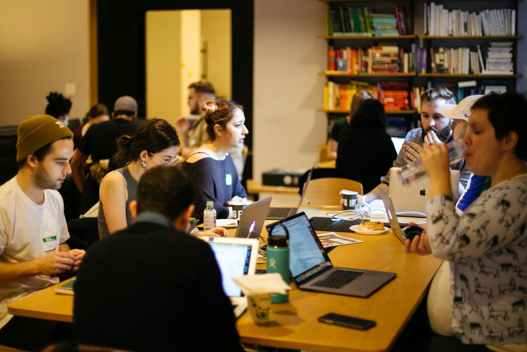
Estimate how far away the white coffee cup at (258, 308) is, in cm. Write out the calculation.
Endpoints: (258, 294), (258, 323)
Real span ≈ 8.2 cm
Apparent span = 323 - 294 = 29 px
Focal length ≈ 510 px
Distance from the camera = focal length · real span / apparent span = 510 · 8.2 / 29 = 144.2 cm
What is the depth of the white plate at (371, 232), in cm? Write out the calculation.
Endpoints: (349, 228), (388, 231)
Real span ≈ 20.2 cm
Apparent span = √((388 - 349)² + (231 - 228)²) = 39 px
Distance from the camera = focal length · real span / apparent span = 510 · 20.2 / 39 = 264.2 cm
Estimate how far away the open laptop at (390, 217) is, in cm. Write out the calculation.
Endpoints: (381, 188), (401, 242)
Real span ≈ 27.8 cm
Apparent span = √((401 - 381)² + (242 - 188)²) = 58 px
Distance from the camera = focal length · real span / apparent span = 510 · 27.8 / 58 = 244.4 cm
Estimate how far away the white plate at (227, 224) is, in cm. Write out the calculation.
Endpoints: (216, 223), (237, 223)
Real span ≈ 11.6 cm
Apparent span = 237 - 216 = 21 px
Distance from the camera = focal length · real span / apparent span = 510 · 11.6 / 21 = 281.7 cm
